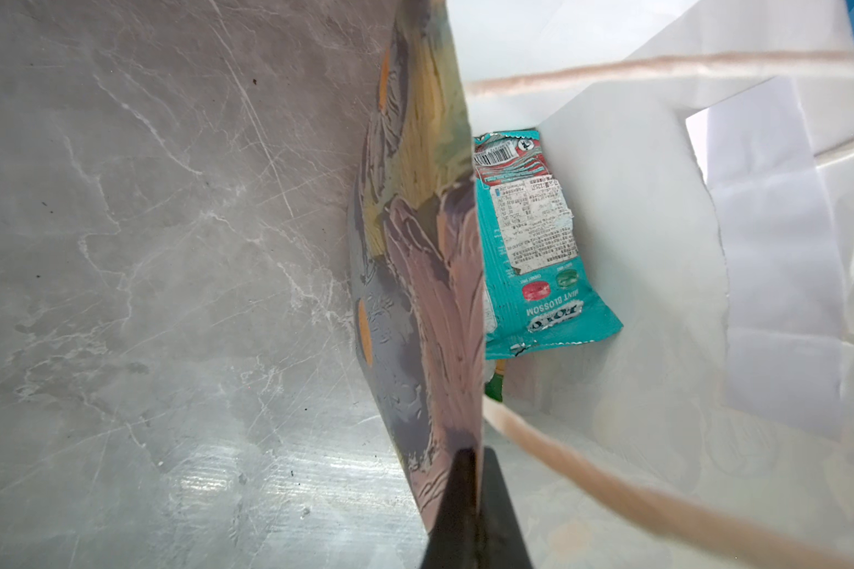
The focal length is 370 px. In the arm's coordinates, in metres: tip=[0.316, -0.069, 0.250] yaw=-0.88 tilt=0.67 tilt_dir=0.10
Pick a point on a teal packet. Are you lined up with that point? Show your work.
Teal packet: at (532, 255)
Spot straight below the gripper: (366, 343)
Offset right in the picture ~ 0.099 m
Offset up in the picture ~ 0.065 m
Picture right, in the arm's axes = (cos(yaw), sin(yaw)) = (cos(-0.88), sin(-0.88)) = (0.637, -0.771)
Picture up, in the arm's axes = (-sin(yaw), cos(yaw)) = (0.771, 0.637)
Move = offset right * picture right + offset up * picture up = 0.099 * (0.637, -0.771) + 0.065 * (0.771, 0.637) = (0.113, -0.035) m
Target = tip + move = (0.316, -0.069) + (0.113, -0.035) = (0.429, -0.104) m
Length of the move = sqrt(0.113**2 + (-0.035)**2) = 0.118 m
Lined up (within 0.02 m)? 0.118 >= 0.02, so no
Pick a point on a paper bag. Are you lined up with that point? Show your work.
Paper bag: at (417, 255)
Spot straight below the gripper: (366, 343)
Offset right in the picture ~ -0.012 m, ignoring height (the point only appears right of the landing spot because of the viewpoint)
Offset up in the picture ~ 0.053 m
Picture right, in the arm's axes = (cos(yaw), sin(yaw)) = (cos(-0.88), sin(-0.88)) = (0.637, -0.771)
Picture up, in the arm's axes = (-sin(yaw), cos(yaw)) = (0.771, 0.637)
Move = offset right * picture right + offset up * picture up = -0.012 * (0.637, -0.771) + 0.053 * (0.771, 0.637) = (0.033, 0.043) m
Target = tip + move = (0.316, -0.069) + (0.033, 0.043) = (0.349, -0.026) m
Length of the move = sqrt(0.033**2 + 0.043**2) = 0.054 m
Lined up (within 0.02 m)? 0.054 >= 0.02, so no
